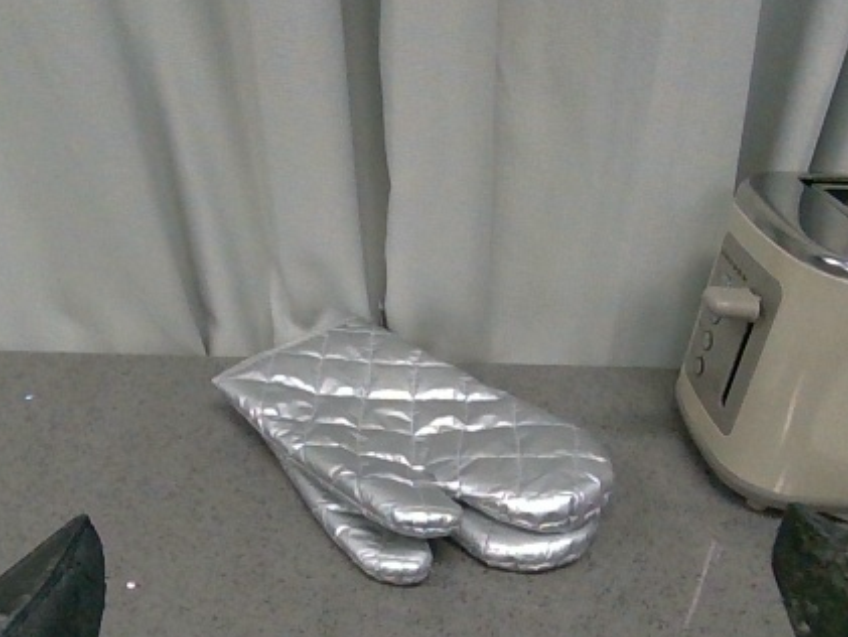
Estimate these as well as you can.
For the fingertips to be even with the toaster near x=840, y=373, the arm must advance 12.7 inches.
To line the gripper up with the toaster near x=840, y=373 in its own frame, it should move 10.6 inches right and 6.1 inches down.
